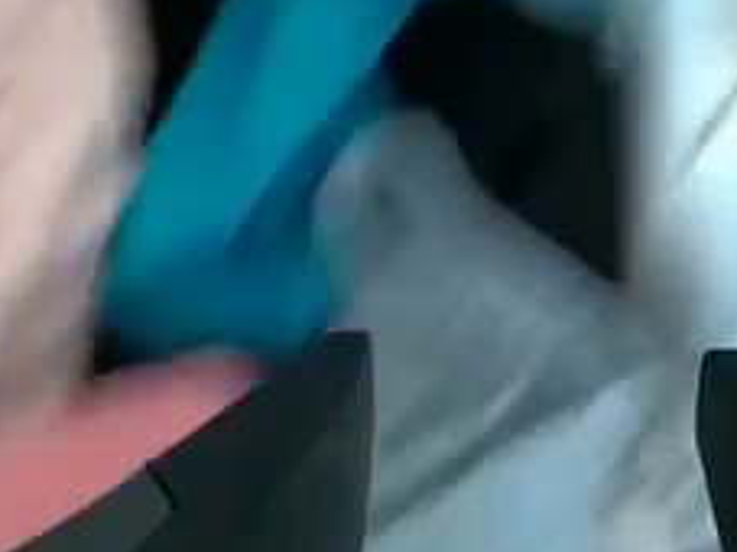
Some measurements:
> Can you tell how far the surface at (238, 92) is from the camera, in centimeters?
18 cm.
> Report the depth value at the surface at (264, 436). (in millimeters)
86 mm.
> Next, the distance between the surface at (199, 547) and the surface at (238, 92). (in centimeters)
12 cm.
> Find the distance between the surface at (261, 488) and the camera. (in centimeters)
8 cm.
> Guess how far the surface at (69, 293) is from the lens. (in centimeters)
17 cm.
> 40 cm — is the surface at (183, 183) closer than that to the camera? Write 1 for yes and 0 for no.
1
